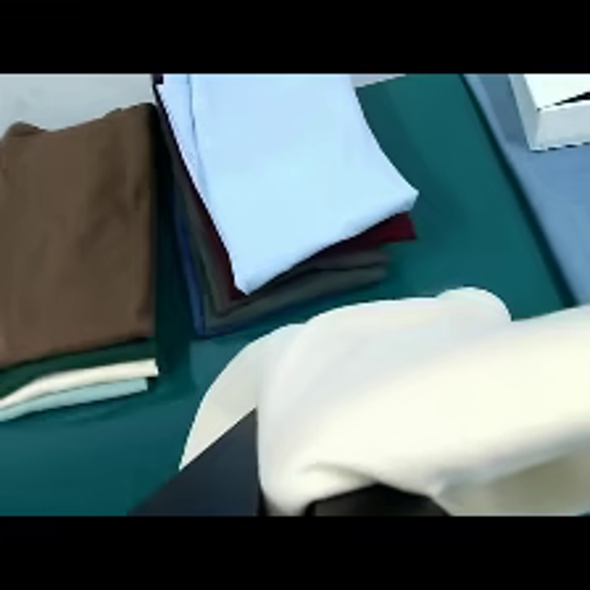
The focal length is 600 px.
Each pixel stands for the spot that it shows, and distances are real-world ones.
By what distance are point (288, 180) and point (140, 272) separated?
166 mm

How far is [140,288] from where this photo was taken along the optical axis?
0.565m

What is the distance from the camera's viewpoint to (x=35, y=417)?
22.76 inches

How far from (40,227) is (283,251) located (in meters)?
0.246

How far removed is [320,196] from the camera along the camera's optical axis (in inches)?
22.35

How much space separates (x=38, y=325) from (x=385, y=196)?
342 millimetres

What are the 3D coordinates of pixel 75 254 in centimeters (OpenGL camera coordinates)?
(-17.5, 7.1, -58.4)

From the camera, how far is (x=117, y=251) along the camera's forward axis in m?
0.583

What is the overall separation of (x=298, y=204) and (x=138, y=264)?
6.40 inches

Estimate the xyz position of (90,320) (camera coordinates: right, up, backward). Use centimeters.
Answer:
(-15.2, 0.7, -55.3)

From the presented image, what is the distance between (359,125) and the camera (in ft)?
1.954

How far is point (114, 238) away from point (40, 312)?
0.099m

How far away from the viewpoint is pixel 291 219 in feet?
1.842

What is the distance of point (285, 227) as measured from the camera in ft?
1.834

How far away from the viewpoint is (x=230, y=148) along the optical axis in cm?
60.2

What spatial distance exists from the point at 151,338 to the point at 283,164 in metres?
0.211

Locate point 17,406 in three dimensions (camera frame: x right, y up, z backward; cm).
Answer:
(-22.0, -7.3, -55.7)

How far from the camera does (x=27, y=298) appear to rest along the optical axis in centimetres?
56.9
